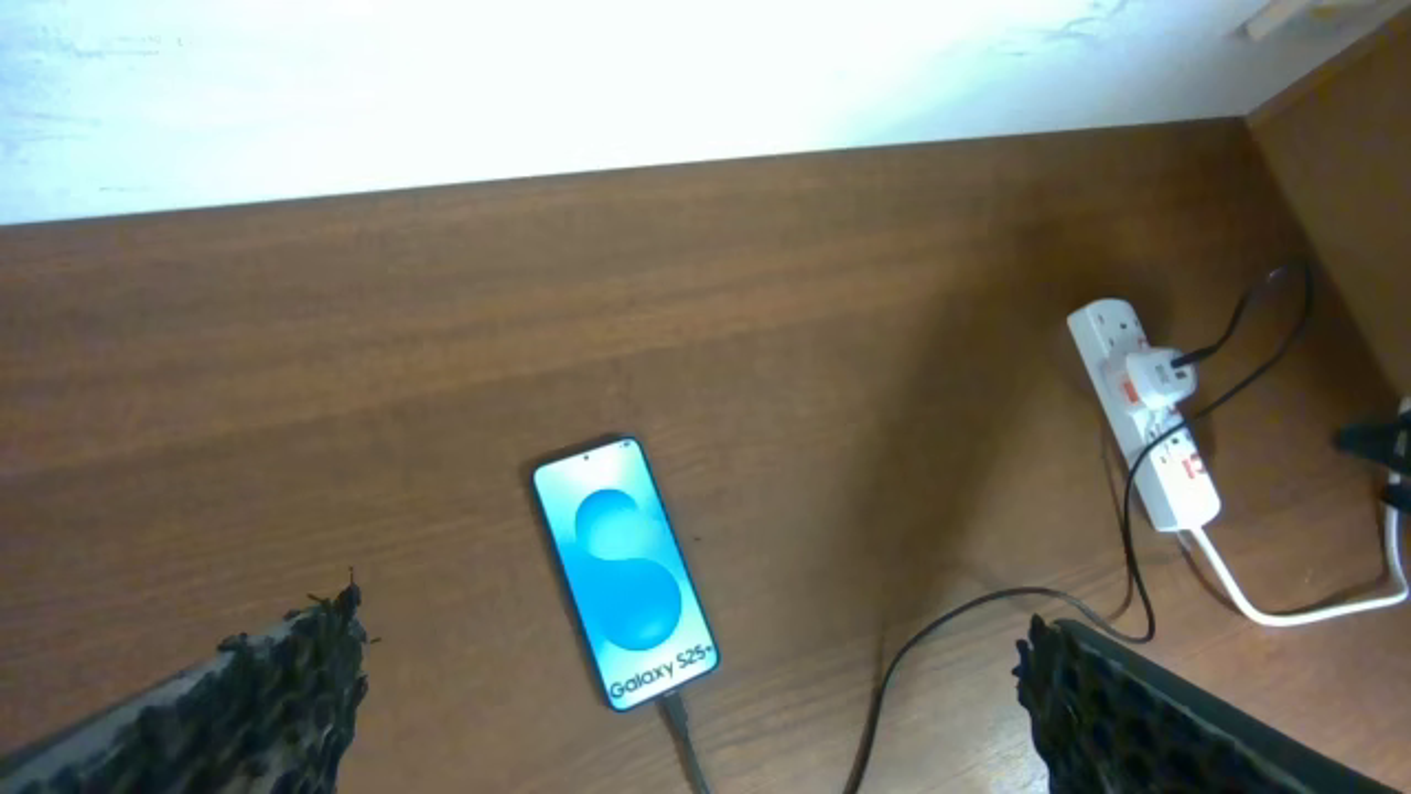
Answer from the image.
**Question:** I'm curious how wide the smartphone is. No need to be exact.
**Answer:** 7 cm.

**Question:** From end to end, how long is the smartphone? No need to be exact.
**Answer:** 16 cm.

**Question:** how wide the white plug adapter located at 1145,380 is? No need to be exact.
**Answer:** 5 cm.

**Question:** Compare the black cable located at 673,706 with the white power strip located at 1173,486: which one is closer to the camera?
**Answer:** The black cable.

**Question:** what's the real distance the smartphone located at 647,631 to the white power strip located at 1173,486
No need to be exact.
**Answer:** 46 cm.

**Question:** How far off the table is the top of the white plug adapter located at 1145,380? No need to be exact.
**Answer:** 6 cm.

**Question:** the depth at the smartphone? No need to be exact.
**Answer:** 44 cm.

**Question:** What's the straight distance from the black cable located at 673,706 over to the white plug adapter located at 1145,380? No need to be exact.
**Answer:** 45 cm.

